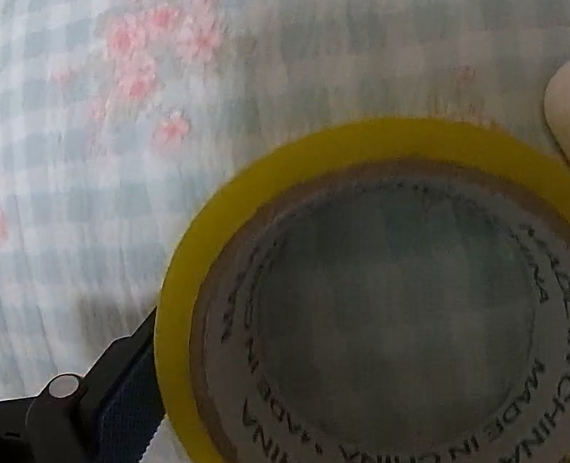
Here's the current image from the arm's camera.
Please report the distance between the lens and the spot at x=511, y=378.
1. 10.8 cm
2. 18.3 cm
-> 1
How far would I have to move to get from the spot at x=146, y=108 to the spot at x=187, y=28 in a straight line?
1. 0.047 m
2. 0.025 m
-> 2
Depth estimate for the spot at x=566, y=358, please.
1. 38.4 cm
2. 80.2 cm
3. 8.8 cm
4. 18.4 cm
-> 3
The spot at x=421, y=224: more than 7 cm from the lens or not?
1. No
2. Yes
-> 2
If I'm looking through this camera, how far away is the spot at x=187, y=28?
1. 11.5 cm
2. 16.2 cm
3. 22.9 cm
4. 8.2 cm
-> 1
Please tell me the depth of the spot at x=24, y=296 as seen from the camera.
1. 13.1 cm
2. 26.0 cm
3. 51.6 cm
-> 1
